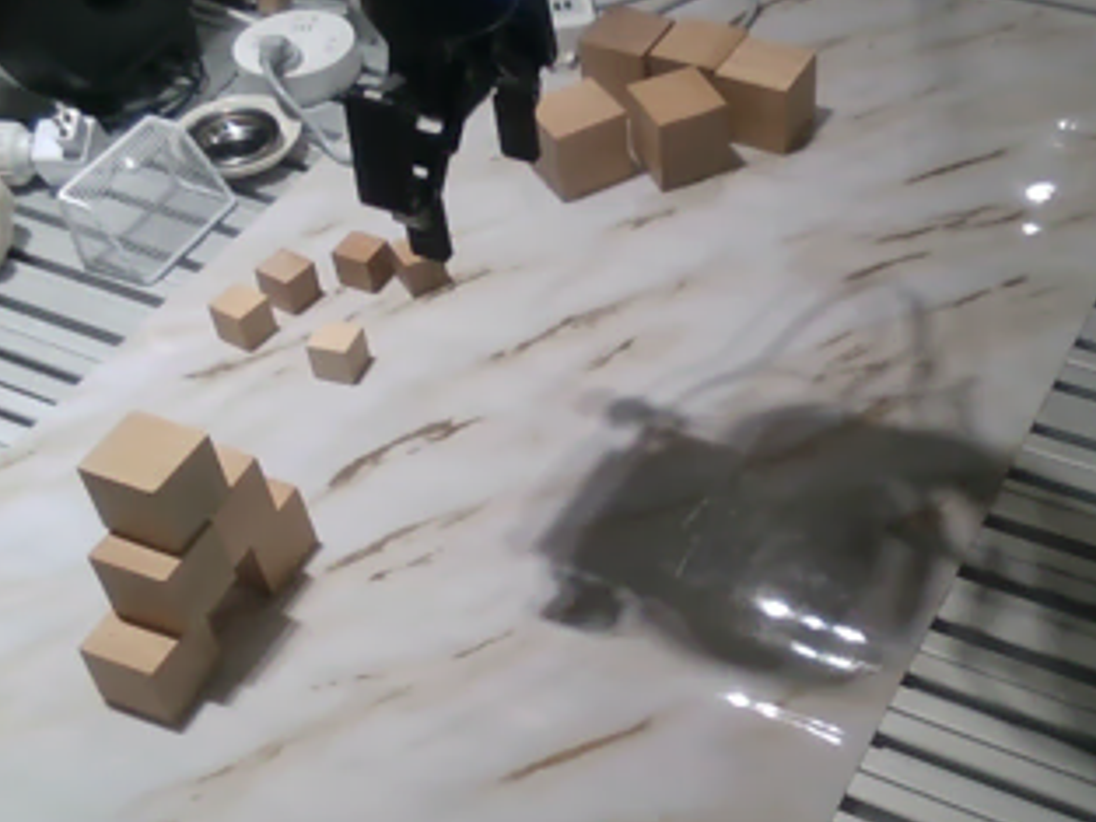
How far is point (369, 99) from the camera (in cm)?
72.6
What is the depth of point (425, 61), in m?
0.739
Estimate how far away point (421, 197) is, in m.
0.772
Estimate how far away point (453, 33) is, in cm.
72.7
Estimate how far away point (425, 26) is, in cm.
72.4
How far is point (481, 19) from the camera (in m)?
0.729
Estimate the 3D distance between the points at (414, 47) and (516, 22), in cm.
10.4
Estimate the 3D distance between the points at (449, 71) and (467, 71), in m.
0.009
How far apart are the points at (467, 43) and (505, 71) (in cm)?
3.5
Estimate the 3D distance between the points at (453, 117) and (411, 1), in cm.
6.2
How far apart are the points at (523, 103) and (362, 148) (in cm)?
12.1
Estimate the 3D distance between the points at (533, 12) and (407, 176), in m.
0.126
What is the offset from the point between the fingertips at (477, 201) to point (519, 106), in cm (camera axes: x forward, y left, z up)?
-0.1, -2.2, 4.9
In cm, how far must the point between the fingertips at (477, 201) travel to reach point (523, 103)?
5.6
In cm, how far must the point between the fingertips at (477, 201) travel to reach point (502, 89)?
5.9
